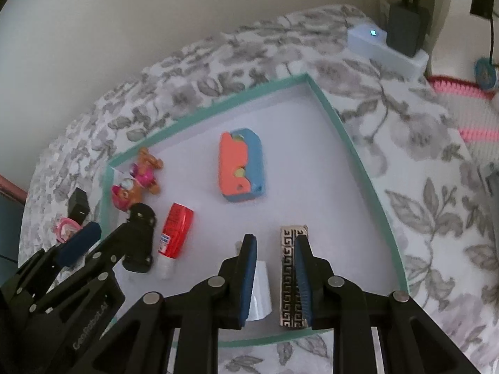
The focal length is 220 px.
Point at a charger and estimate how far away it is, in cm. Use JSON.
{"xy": [406, 29], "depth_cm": 16.1}
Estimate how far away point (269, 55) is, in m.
0.282
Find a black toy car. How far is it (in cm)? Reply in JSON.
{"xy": [143, 238], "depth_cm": 19.3}
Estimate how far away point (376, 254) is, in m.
0.154
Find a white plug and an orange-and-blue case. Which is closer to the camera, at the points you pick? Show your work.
White plug: pixel (261, 291), depth: about 13.4 cm
Orange-and-blue case: pixel (242, 165), depth: about 19.0 cm
Compare the depths: 13.4 < 19.0
Answer: white plug
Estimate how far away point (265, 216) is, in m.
0.189
